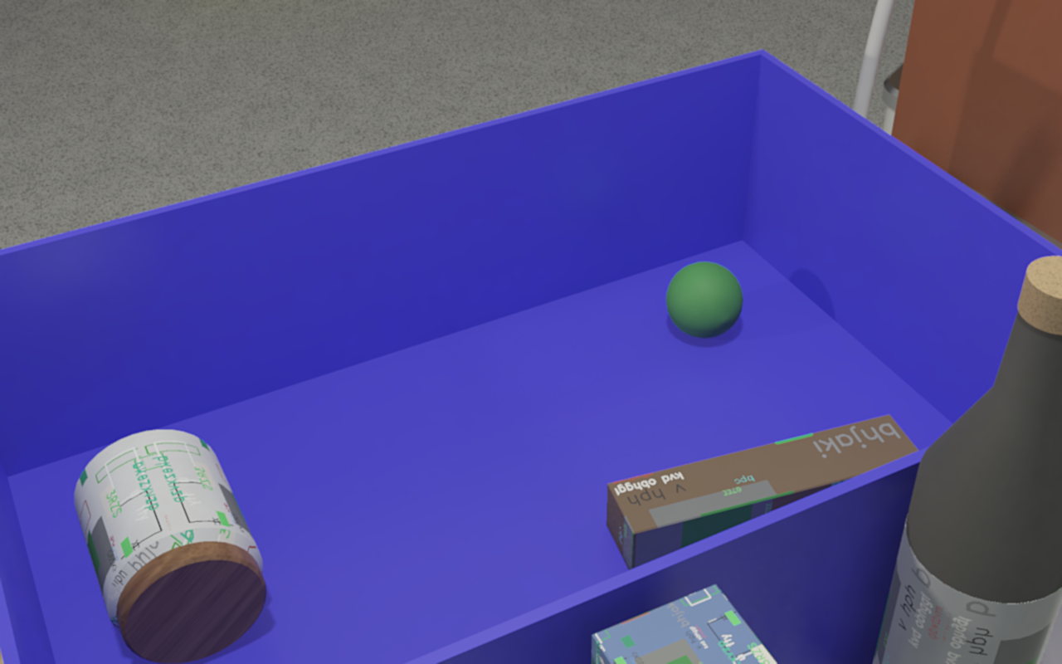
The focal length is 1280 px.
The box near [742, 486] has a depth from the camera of 78 cm.
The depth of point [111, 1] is 300 cm.
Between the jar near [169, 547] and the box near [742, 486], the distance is 34 cm.
